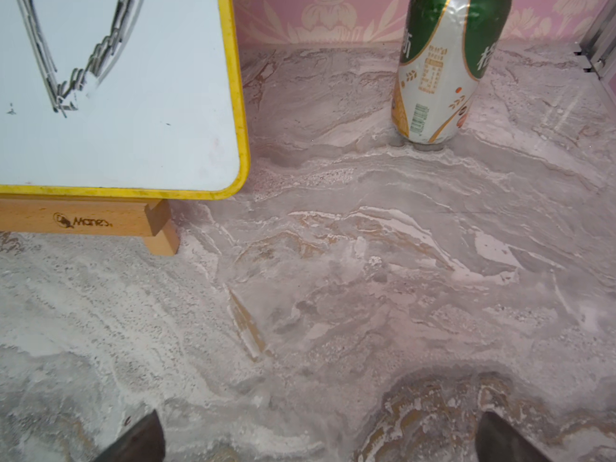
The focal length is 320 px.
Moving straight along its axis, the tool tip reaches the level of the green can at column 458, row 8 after 17.4 cm.
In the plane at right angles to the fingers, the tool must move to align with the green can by 8.6 cm right and 12.4 cm up.
